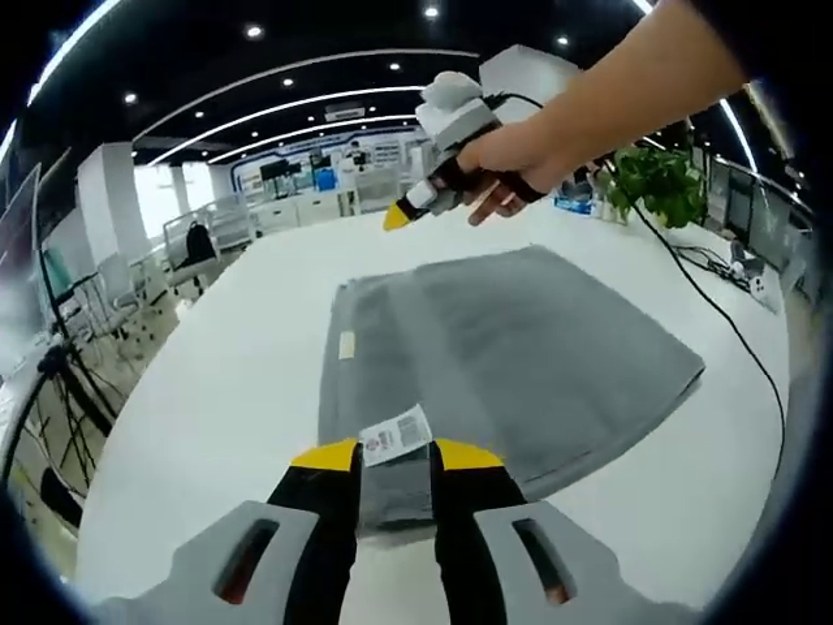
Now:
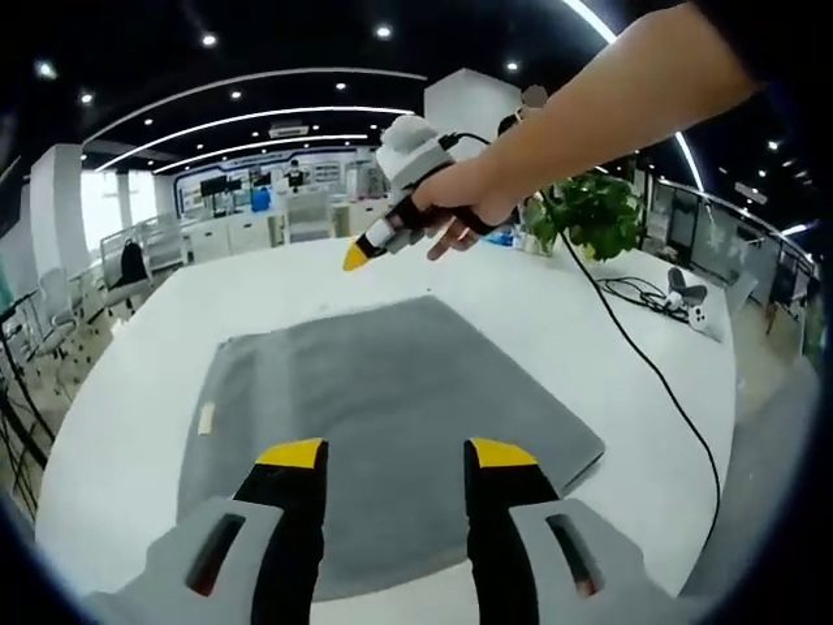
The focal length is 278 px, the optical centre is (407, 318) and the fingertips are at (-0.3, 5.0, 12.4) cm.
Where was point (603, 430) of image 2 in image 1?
[701, 353]
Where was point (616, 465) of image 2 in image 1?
[710, 388]
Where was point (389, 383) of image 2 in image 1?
[521, 312]
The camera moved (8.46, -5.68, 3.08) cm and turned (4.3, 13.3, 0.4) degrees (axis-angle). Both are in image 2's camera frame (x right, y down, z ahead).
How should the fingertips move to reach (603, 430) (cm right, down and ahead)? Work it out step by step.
In image 1: (701, 353)
Lens distortion: too large to triangulate
Estimated depth ≈ 21.5 cm
Right of the camera ≈ 20.1 cm
Down from the camera ≈ 11.5 cm
From the fingertips = (right, down, depth) - fingertips = (20.1, 11.5, 21.5) - (-0.3, 5.0, 12.4) = (20.4, 6.5, 9.1) cm
Would closing now pinch that exact spot? no
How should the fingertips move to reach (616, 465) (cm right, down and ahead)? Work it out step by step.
In image 1: (710, 388)
Lens distortion: too large to triangulate
Estimated depth ≈ 17.4 cm
Right of the camera ≈ 19.4 cm
Down from the camera ≈ 13.7 cm
From the fingertips = (right, down, depth) - fingertips = (19.4, 13.7, 17.4) - (-0.3, 5.0, 12.4) = (19.7, 8.7, 5.0) cm
Would closing now pinch that exact spot? no
